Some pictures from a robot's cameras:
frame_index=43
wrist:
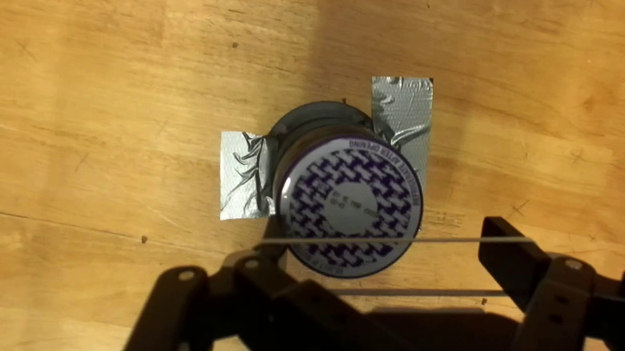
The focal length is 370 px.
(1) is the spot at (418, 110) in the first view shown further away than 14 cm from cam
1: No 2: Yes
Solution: 2
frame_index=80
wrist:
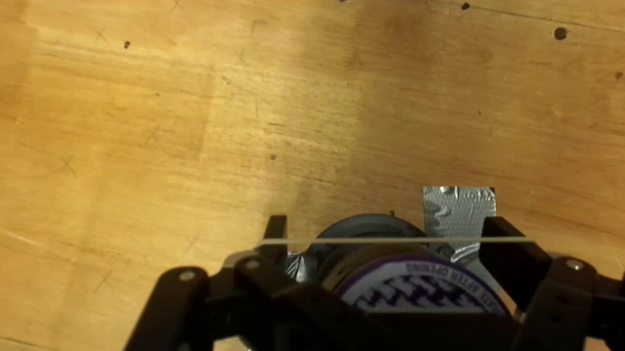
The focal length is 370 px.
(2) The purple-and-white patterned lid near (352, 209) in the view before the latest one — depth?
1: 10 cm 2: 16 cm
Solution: 2
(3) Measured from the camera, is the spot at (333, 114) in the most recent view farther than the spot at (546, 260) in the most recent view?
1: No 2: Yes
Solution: 2
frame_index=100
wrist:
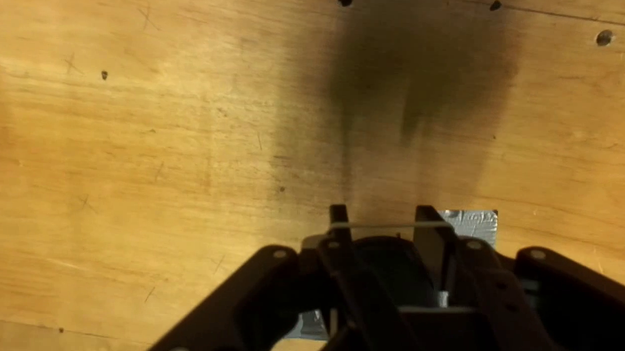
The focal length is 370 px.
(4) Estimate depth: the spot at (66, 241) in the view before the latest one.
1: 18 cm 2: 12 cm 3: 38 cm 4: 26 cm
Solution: 4
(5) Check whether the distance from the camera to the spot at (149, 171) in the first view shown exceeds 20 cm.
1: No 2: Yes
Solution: 2
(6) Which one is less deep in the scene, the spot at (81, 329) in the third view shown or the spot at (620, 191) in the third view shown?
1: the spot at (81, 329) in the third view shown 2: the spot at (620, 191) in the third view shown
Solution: 2
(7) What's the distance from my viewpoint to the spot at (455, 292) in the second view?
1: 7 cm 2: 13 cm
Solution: 2
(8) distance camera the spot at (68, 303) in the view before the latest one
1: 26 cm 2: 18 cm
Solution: 1
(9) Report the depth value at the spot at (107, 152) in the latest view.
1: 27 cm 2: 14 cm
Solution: 1
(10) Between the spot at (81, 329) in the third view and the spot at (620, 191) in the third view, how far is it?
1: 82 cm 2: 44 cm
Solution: 2
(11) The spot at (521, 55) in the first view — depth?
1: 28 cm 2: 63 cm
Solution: 1
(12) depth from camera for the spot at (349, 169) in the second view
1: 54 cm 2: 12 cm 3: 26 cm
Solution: 3
